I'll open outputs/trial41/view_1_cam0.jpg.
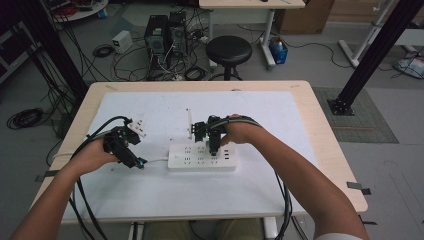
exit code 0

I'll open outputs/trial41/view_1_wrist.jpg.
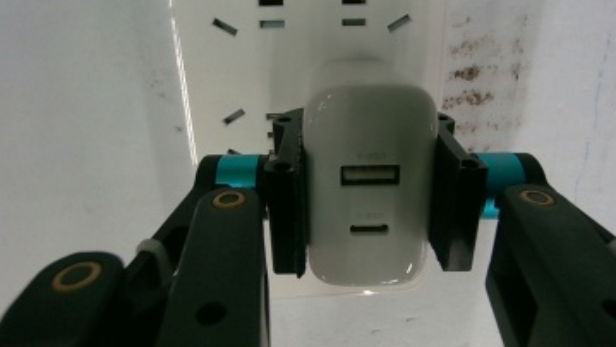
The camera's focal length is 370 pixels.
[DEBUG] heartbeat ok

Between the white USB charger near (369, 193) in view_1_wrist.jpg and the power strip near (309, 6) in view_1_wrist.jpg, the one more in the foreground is the white USB charger.
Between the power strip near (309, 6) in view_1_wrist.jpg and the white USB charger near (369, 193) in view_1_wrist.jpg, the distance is 60 mm.
